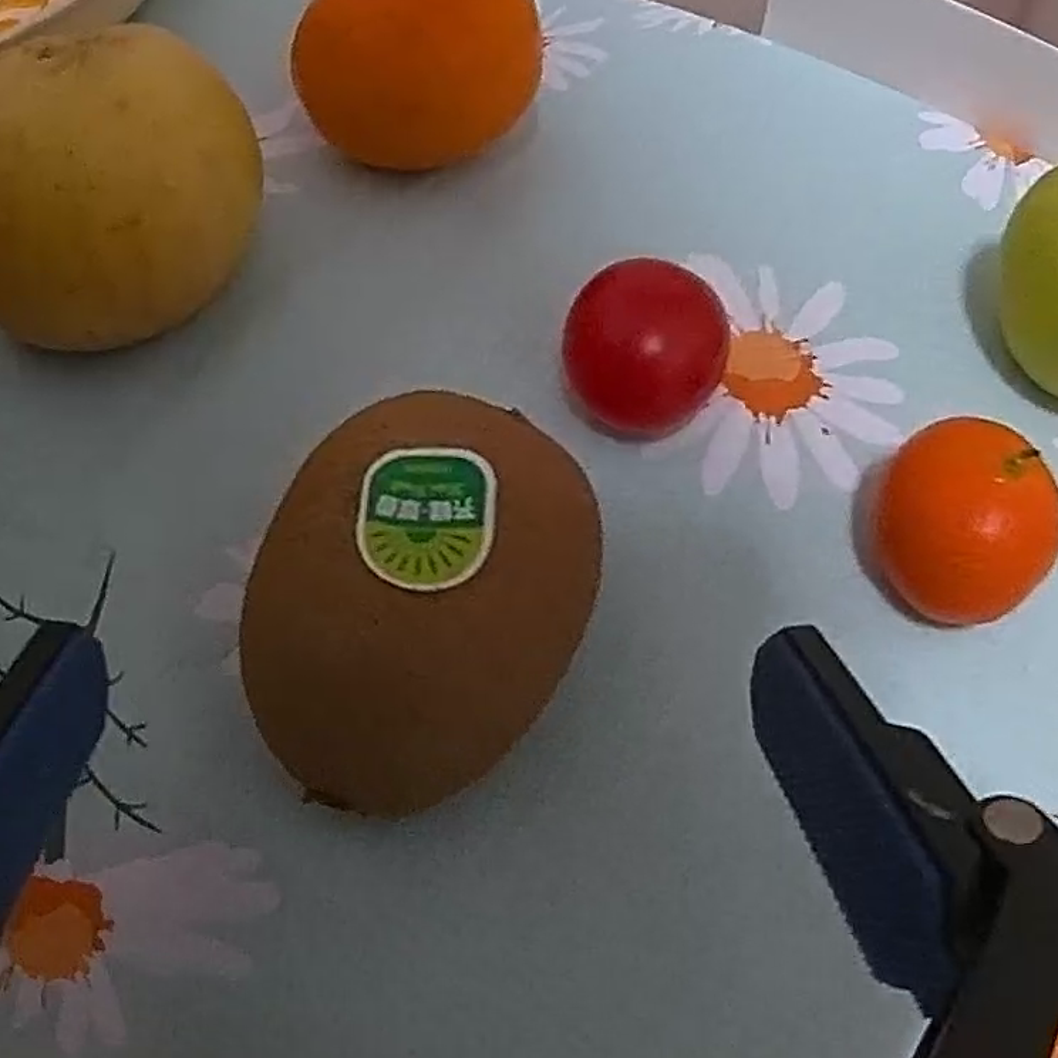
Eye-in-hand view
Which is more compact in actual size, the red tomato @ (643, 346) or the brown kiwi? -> red tomato
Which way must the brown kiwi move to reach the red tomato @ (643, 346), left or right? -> right
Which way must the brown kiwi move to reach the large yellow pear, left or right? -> left
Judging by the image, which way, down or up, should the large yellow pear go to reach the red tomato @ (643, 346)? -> down
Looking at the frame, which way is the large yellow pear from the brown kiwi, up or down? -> up
